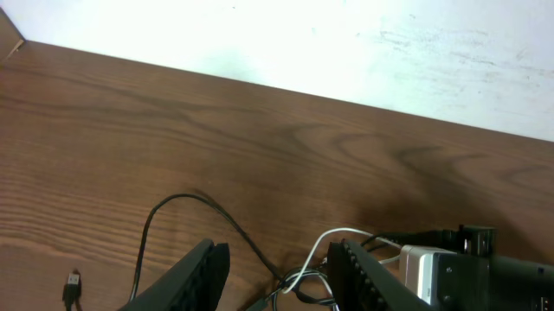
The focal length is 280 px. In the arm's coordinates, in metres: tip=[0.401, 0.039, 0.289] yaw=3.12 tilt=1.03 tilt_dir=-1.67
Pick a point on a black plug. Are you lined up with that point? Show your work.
Black plug: at (72, 288)
Where the gripper would land if lowered straight down: below the picture
Error right in the picture: about -0.208 m
Error up in the picture: about 0.020 m
Picture right, in the arm's axes = (cos(yaw), sin(yaw)) = (cos(3.12), sin(3.12)) = (-1.000, 0.022)
Picture up, in the arm's axes = (-sin(yaw), cos(yaw)) = (-0.022, -1.000)
Move = error right * picture right + error up * picture up = -0.208 * (-1.000, 0.022) + 0.020 * (-0.022, -1.000) = (0.208, -0.025) m
New position = tip + move = (0.401, 0.039) + (0.208, -0.025) = (0.609, 0.014) m
Distance to move = sqrt(0.208^2 + (-0.025)^2) = 0.209 m
Lined up (within 0.02 m)? 0.209 >= 0.02, so no
